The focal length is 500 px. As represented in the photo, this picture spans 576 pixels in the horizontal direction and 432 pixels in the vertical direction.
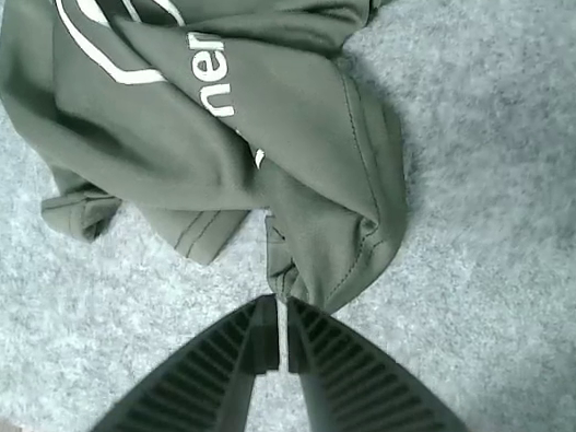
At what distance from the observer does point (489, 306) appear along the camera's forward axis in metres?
0.203

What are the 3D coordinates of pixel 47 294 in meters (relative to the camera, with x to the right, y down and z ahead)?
(-0.101, 0.033, 0.211)

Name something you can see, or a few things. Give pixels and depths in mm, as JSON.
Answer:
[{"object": "crumpled olive shirt", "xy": [233, 126], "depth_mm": 173}]

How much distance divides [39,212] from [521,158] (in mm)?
195

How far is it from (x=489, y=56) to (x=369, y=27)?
1.80 inches

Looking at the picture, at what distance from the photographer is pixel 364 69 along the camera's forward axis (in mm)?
191

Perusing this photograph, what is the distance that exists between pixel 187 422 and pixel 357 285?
0.366 ft

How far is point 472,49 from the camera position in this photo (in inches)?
7.31

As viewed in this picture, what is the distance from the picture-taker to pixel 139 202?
0.184m

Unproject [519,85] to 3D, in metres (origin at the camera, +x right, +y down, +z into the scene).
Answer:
(0.088, -0.049, 0.188)

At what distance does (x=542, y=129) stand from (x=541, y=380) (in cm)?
10.4

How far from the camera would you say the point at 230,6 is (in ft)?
0.603

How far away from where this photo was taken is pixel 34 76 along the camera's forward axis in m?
0.185

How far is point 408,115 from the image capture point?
7.60 inches

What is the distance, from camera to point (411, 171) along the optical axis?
19.6cm
